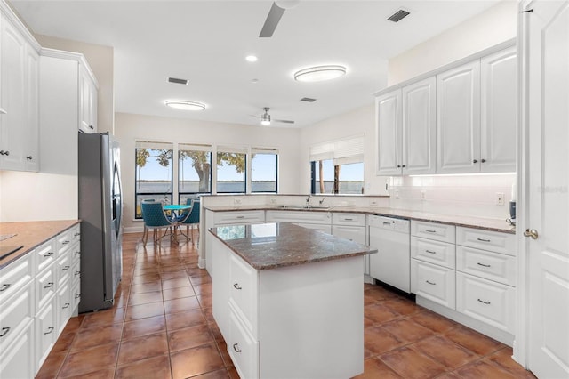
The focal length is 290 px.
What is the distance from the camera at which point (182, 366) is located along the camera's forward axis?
1.97m

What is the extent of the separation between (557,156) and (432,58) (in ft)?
6.98

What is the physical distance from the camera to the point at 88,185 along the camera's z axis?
2.74 meters

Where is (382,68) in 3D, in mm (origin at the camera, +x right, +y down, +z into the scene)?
(1416, -1736, 4215)

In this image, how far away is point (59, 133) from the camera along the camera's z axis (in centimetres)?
268

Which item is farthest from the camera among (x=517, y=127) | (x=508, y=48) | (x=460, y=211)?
(x=460, y=211)

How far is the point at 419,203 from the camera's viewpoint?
140 inches

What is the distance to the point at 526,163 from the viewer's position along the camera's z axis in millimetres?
1914

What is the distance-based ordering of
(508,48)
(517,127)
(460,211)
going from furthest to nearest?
(460,211) → (508,48) → (517,127)

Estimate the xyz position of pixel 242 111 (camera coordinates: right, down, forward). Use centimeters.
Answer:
(-97, -178, 670)

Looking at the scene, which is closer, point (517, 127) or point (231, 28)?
point (517, 127)

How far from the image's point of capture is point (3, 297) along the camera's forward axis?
1410mm

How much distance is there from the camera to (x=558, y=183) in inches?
64.2

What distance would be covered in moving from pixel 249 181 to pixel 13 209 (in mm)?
5913

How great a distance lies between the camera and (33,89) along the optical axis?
2.53 meters

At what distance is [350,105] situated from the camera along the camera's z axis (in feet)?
20.6

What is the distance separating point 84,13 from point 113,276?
8.43 feet

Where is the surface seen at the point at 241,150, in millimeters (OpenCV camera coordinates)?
(-1204, -1080, 8164)

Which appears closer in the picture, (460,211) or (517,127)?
(517,127)

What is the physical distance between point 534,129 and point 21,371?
3.30 m

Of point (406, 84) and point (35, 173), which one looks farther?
point (406, 84)

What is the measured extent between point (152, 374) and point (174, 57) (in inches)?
141

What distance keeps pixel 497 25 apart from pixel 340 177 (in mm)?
4875
